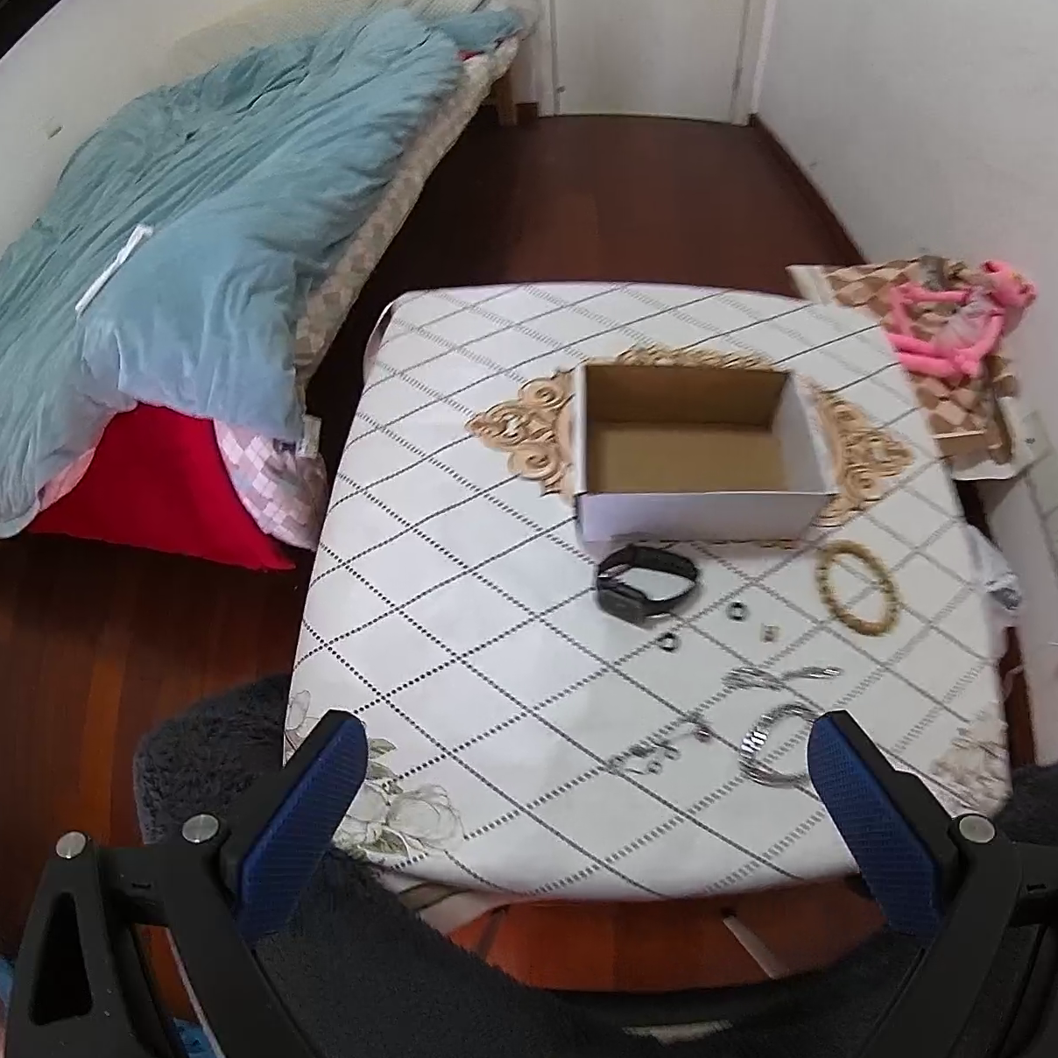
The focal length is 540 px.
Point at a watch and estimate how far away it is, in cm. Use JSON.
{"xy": [616, 596], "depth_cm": 35.8}
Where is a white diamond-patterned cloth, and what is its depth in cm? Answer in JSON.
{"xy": [538, 758], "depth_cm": 33.9}
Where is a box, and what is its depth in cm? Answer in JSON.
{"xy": [679, 450], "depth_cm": 43.8}
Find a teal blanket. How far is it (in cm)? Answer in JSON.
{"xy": [256, 165], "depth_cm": 53.3}
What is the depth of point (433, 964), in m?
0.250
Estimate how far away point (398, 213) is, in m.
0.696
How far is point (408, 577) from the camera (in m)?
0.393
